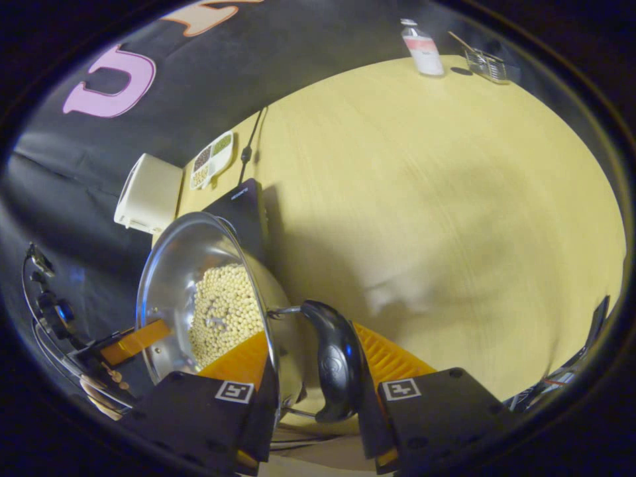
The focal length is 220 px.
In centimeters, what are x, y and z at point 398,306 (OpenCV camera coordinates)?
(6.3, 6.0, 15.0)

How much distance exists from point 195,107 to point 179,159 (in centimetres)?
18.1

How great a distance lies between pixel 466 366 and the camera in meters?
0.107

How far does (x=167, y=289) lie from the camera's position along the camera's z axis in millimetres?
220

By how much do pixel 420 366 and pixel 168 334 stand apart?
29.1 centimetres

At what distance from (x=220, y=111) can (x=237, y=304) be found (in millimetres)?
456

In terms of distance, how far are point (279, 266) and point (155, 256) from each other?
0.161m

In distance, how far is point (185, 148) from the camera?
0.424 metres

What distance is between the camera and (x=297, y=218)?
214 millimetres

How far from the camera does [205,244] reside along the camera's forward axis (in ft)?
0.675

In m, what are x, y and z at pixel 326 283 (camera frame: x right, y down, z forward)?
(0.008, 0.045, 0.181)

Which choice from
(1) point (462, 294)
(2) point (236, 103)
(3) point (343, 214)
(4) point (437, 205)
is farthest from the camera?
(2) point (236, 103)

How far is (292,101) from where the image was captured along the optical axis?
0.301m

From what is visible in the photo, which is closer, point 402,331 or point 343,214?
point 402,331

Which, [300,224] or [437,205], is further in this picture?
[300,224]

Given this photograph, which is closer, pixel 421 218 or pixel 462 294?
pixel 462 294

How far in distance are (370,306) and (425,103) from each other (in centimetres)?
27.2

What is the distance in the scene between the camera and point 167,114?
303 millimetres

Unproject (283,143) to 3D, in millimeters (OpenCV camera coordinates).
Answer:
(-46, -148, 262)

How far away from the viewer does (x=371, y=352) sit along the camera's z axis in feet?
0.294

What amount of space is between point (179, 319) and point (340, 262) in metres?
0.233

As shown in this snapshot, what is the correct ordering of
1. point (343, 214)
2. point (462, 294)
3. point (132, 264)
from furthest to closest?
point (132, 264)
point (343, 214)
point (462, 294)

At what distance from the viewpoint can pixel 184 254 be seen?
21.3 centimetres
